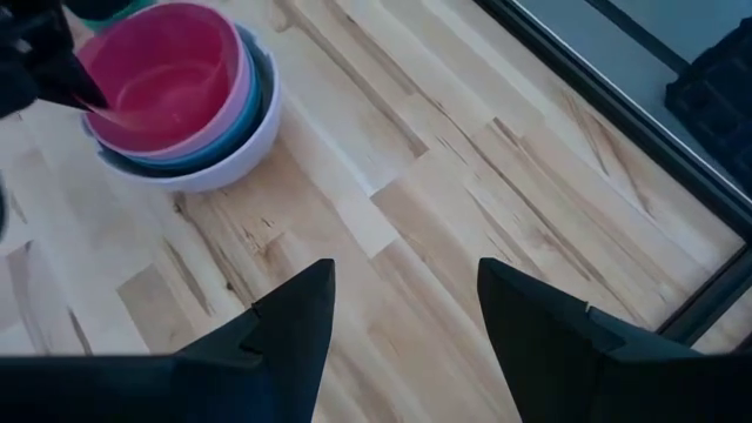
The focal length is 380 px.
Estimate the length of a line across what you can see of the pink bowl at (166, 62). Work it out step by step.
Physical size ~ 14.5 cm
Edge pixels: (89, 121), (240, 41)
Size in the image = sqrt((240 - 89)**2 + (121 - 41)**2) = 171 px
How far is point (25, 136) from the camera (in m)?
0.443
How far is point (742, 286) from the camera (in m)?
0.366
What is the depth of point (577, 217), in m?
0.400
